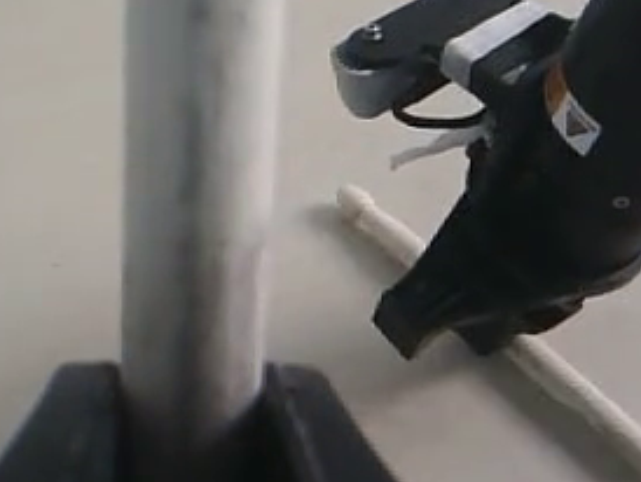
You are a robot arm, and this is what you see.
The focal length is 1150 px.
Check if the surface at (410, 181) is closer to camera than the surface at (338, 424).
no

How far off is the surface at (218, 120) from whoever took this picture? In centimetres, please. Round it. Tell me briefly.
Estimated at 9 centimetres.

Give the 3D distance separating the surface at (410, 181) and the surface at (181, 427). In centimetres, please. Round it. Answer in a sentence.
It comes to 47 centimetres.

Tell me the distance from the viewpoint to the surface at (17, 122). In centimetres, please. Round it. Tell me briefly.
Estimated at 59 centimetres.

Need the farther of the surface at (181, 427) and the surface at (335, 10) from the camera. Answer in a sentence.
The surface at (335, 10) is more distant.

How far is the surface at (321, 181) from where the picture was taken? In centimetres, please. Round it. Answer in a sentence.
It's roughly 57 centimetres from the lens.

